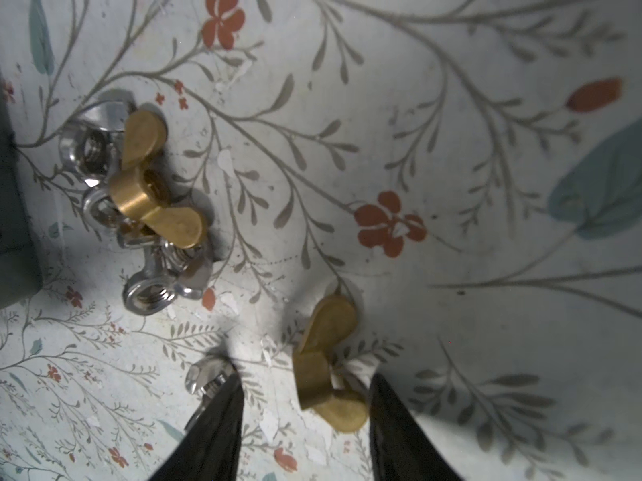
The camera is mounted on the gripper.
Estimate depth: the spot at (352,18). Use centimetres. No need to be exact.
7
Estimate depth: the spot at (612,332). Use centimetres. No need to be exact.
7
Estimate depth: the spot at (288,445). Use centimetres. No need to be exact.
12
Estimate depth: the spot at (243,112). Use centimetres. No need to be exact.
8
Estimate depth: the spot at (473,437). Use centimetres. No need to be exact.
9
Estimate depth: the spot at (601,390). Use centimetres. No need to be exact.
7
